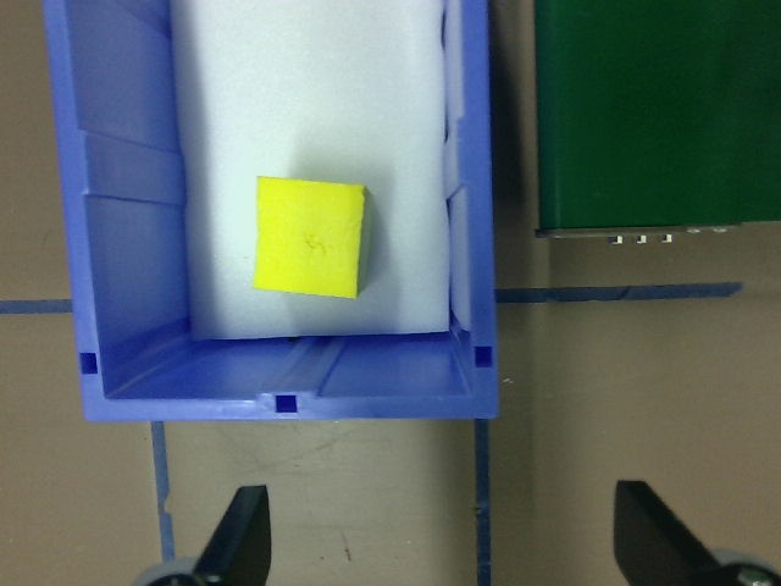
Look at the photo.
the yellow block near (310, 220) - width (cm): 5.7
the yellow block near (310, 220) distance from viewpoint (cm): 31.6
